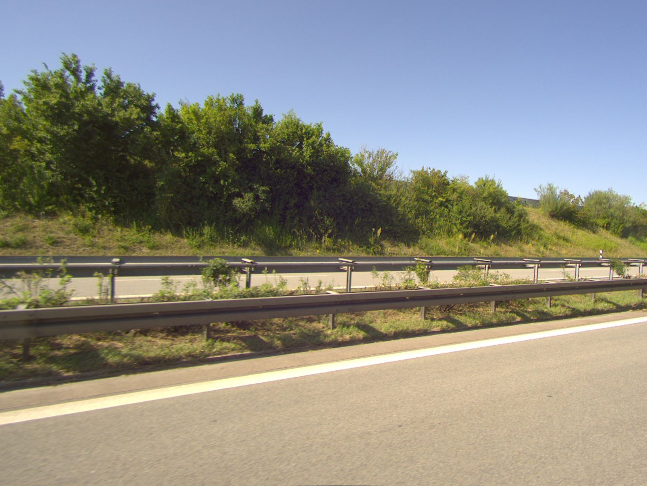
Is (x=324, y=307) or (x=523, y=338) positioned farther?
(x=523, y=338)

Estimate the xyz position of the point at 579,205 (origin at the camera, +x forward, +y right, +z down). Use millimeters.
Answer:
(49569, 32791, -4657)

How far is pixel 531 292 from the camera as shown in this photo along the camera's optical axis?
27.9ft

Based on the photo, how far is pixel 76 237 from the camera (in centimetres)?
1932

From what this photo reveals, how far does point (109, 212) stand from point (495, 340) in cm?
2077

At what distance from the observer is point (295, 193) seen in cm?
2700

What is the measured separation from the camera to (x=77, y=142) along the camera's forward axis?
2007 cm

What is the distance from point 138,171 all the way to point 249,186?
6.10 meters

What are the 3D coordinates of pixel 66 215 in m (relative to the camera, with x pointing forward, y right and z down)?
(19.54, -12.18, -1.25)

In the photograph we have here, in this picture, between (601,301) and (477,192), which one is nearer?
(601,301)

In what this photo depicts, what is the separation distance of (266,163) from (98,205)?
364 inches

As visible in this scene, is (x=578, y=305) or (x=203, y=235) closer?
(x=578, y=305)

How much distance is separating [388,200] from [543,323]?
21794mm

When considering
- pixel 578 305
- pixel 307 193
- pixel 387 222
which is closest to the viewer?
pixel 578 305

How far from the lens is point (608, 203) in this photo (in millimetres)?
51216

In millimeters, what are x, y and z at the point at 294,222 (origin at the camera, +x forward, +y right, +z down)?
(25130, -1777, -1245)

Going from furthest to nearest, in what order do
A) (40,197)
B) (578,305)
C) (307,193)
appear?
(307,193), (40,197), (578,305)

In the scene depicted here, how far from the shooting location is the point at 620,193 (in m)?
50.8

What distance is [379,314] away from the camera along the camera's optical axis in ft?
24.3

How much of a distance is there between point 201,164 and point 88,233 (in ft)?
22.4

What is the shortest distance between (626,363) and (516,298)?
13.1 ft

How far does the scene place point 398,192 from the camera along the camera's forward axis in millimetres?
32218

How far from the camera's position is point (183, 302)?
5.09 metres
